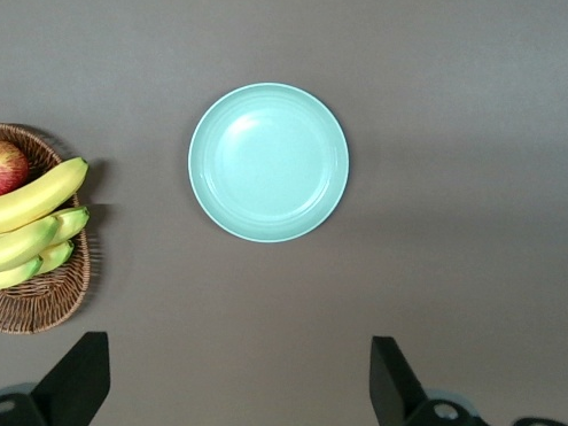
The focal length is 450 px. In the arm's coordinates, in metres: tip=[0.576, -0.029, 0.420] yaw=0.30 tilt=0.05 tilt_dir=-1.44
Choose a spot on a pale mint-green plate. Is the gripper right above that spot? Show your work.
Pale mint-green plate: pixel (269, 156)
Spot straight below the gripper: (263, 195)
Offset right in the picture ≈ 0.008 m
Offset up in the picture ≈ 0.050 m
Picture right, in the arm's axes = (cos(yaw), sin(yaw)) = (cos(0.30), sin(0.30)) = (0.955, 0.296)
Picture up, in the arm's axes = (-sin(yaw), cos(yaw)) = (-0.296, 0.955)
Move = offset right × picture right + offset up × picture up = 0.008 × (0.955, 0.296) + 0.050 × (-0.296, 0.955) = (-0.007, 0.050) m
Goal = tip + move = (0.576, -0.029) + (-0.007, 0.050) = (0.569, 0.021) m
Length of the move = √((-0.007)² + 0.050²) = 0.050 m
Lined up (within 0.02 m)? 0.050 ≥ 0.02, so no
